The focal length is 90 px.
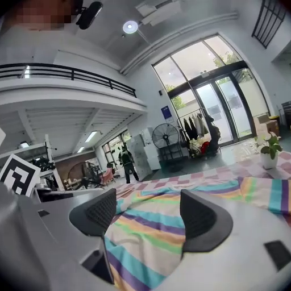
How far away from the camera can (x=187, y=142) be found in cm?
268.0

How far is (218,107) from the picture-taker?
2312 millimetres

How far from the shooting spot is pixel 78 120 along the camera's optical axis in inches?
92.23

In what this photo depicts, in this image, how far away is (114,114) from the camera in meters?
3.203

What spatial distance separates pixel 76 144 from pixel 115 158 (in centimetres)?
239.1

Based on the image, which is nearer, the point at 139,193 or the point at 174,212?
the point at 174,212

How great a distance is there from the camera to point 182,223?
17.8 cm

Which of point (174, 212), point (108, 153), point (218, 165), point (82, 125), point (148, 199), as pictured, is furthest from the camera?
point (108, 153)

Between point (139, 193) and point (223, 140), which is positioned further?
point (223, 140)

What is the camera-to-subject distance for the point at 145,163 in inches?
135.49

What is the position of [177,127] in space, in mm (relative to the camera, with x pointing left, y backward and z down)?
(-1142, -2909, -664)

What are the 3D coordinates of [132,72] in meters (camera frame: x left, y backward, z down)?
(0.672, -3.520, -3.608)

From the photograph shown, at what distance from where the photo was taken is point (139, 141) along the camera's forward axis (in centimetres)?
344.1

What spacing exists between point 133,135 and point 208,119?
3.165 m

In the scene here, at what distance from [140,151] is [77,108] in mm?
2625

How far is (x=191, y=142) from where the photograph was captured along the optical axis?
2608 millimetres

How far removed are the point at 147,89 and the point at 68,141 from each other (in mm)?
4293
